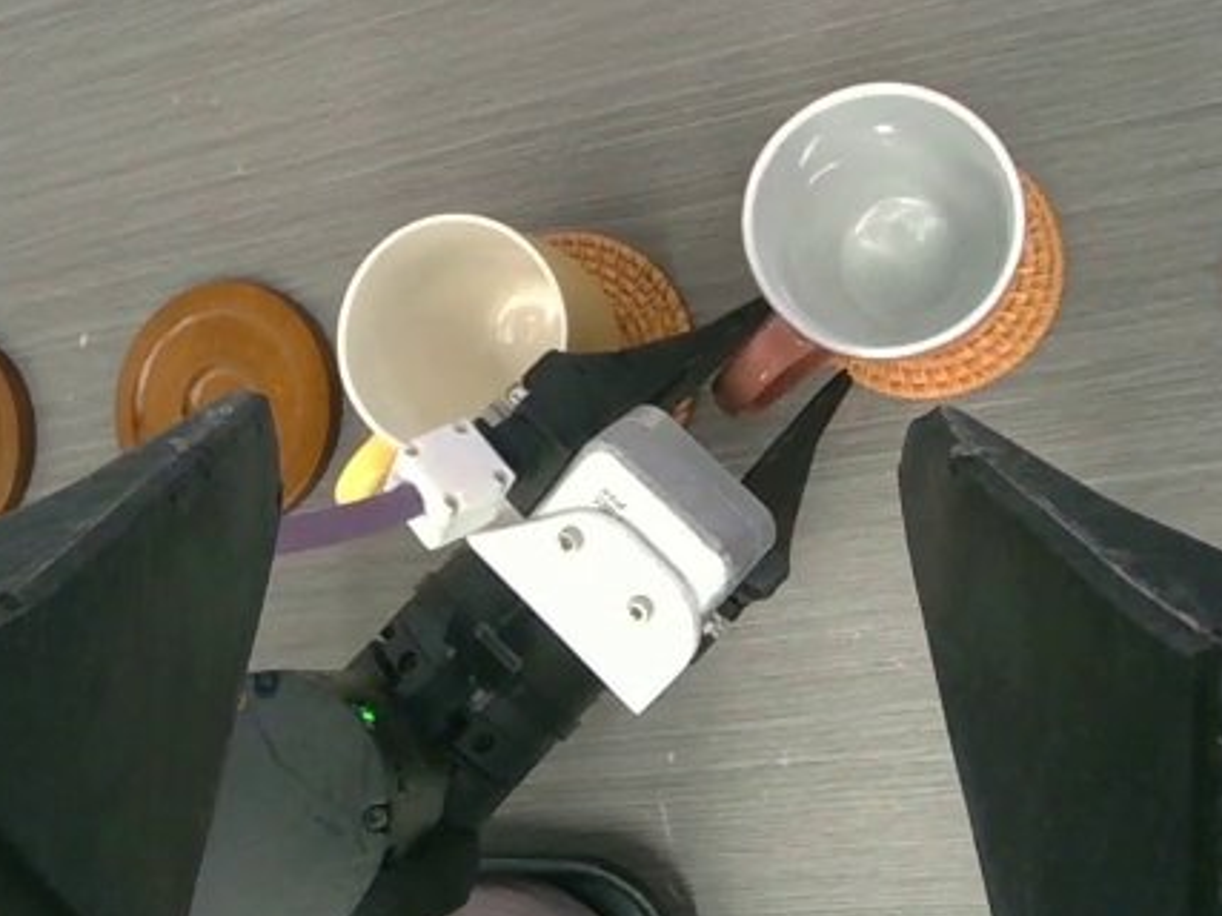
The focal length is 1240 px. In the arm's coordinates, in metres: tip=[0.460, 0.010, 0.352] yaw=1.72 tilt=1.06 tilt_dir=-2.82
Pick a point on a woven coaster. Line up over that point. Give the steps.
Woven coaster: pixel (639, 290)
Going straight down, the gripper lands at: (860, 463)
Offset right in the image ≈ -0.084 m
Offset up in the image ≈ 0.069 m
Image right, in the arm's axes = (cos(yaw), sin(yaw)) = (cos(1.72), sin(1.72)) = (-0.149, 0.989)
Image up, in the arm's axes = (-sin(yaw), cos(yaw)) = (-0.989, -0.149)
Move = offset right · image right + offset up · image up = -0.084 · (-0.149, 0.989) + 0.069 · (-0.989, -0.149) = (-0.056, -0.093) m
Target = tip + move = (0.460, 0.010) + (-0.056, -0.093) = (0.404, -0.083) m
Distance to move = √((-0.056)² + (-0.093)²) = 0.109 m
Lined up before the move (within 0.02 m)? 0.109 ≥ 0.02, so no
